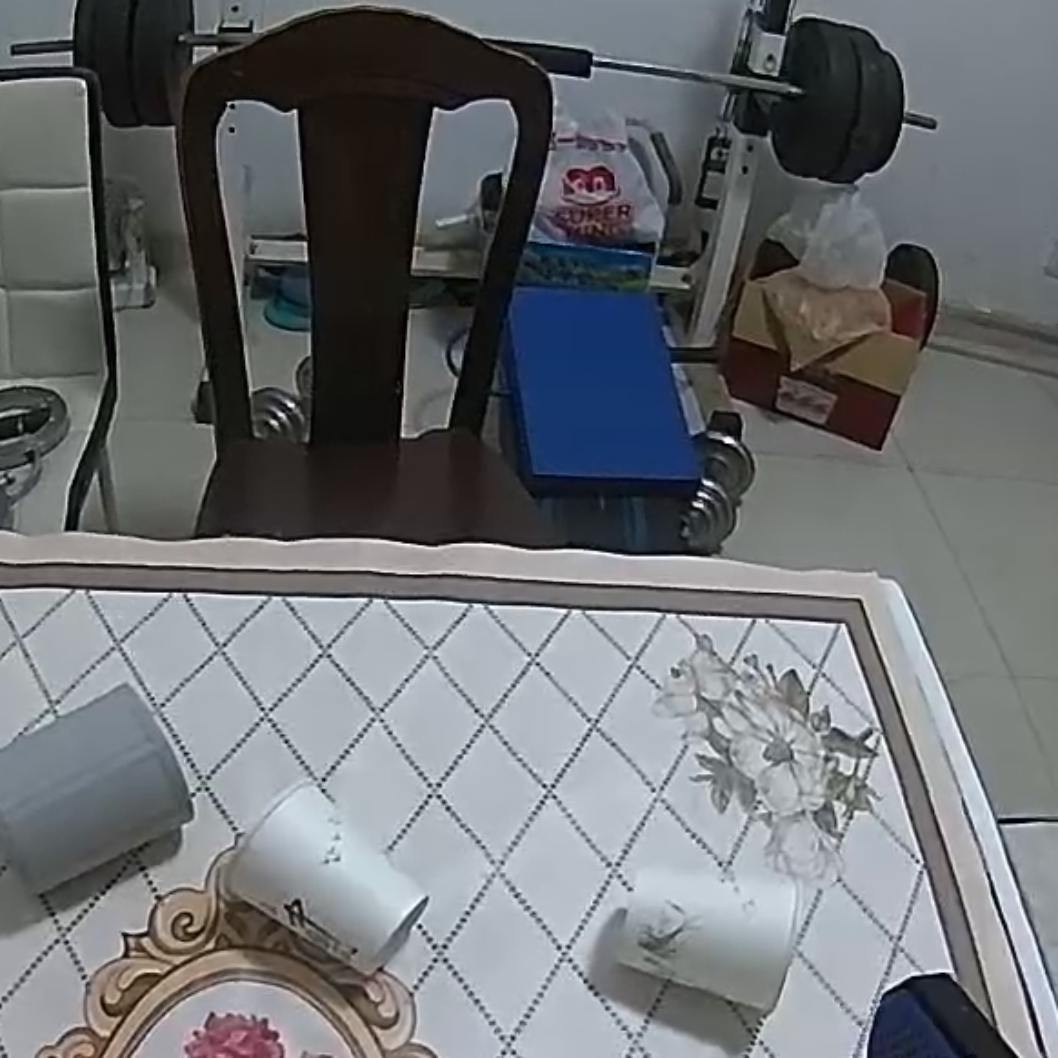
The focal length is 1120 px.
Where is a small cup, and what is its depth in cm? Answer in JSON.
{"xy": [302, 866], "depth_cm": 54.9}
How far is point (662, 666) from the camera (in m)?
0.736
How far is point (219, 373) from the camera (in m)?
1.337
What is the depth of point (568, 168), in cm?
196.0
